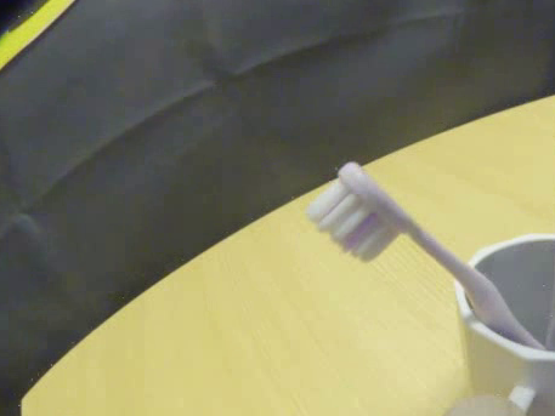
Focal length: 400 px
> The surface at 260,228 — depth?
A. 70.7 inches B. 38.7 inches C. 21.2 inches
C
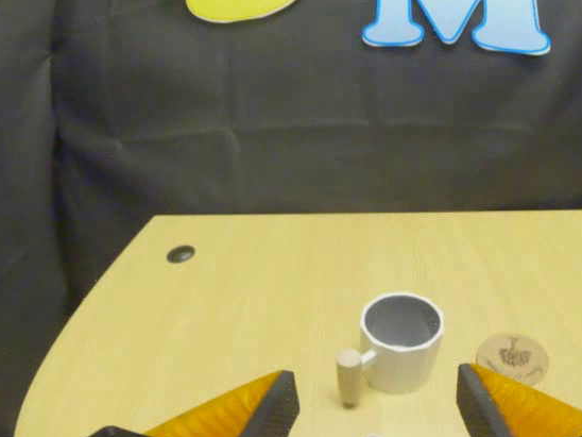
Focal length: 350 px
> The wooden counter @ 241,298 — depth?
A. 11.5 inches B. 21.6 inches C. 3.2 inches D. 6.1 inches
B
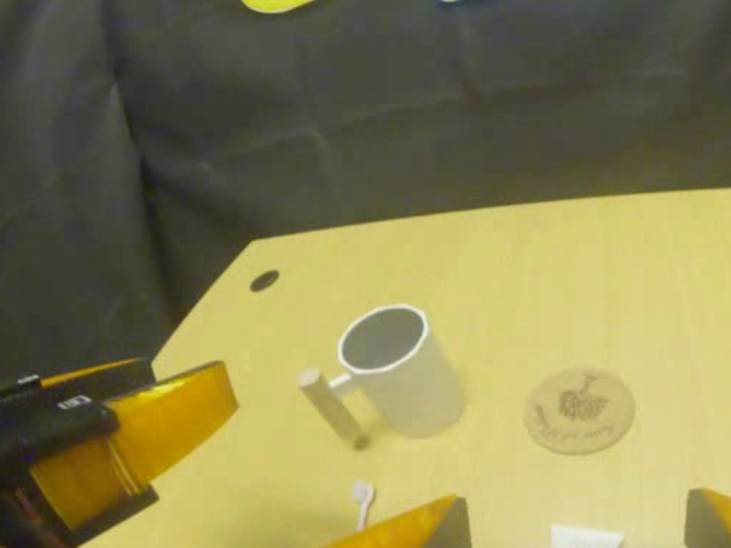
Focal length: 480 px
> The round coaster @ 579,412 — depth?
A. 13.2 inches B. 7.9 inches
A
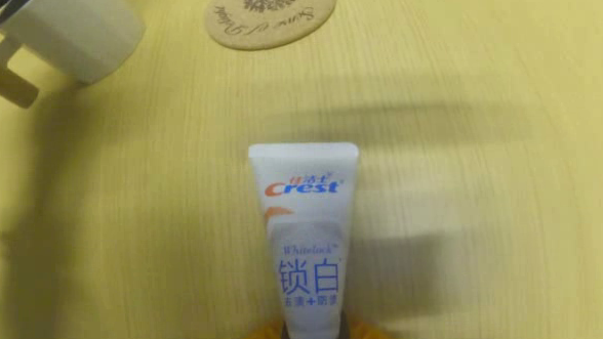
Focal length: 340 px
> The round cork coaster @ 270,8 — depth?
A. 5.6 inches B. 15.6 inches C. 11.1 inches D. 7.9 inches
D
